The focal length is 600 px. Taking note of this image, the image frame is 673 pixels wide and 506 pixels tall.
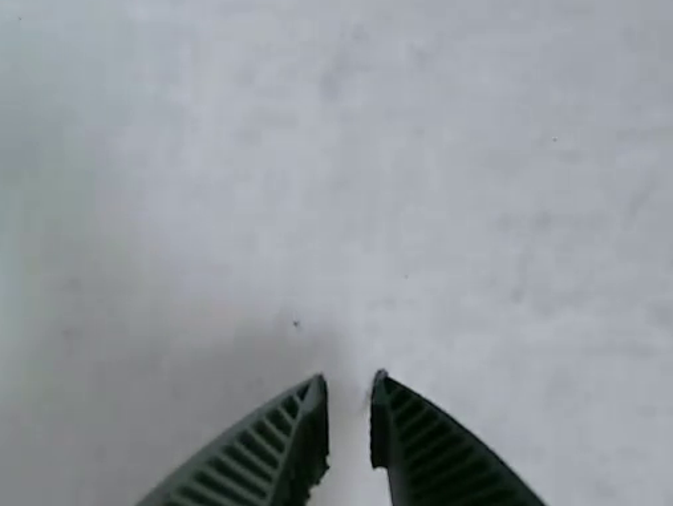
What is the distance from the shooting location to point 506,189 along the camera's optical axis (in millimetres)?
152

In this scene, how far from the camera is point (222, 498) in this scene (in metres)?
0.089

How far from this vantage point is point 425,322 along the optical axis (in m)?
0.144

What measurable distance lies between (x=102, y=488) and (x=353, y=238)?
0.273 feet

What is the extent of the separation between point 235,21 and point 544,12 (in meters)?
0.085

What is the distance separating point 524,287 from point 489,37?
7.0 centimetres

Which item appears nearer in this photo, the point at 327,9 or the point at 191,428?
the point at 191,428

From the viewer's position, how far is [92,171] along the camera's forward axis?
162 mm

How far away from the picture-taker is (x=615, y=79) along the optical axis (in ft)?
0.519

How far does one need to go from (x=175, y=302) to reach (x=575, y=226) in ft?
0.333

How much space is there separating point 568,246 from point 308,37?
0.295 feet

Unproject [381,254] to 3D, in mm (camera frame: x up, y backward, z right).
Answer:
(0, -150, 11)

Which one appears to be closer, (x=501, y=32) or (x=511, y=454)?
(x=511, y=454)

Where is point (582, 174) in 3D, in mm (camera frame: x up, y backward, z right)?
(20, -152, 63)

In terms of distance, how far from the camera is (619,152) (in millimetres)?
153

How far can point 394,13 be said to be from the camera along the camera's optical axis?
0.554ft

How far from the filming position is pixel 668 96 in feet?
0.511

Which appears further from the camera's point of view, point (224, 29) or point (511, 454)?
point (224, 29)

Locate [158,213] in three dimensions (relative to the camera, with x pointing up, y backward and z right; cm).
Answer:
(1.0, -15.8, -4.6)

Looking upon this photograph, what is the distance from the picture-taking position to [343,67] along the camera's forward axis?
0.544 feet

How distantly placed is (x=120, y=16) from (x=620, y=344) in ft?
0.524
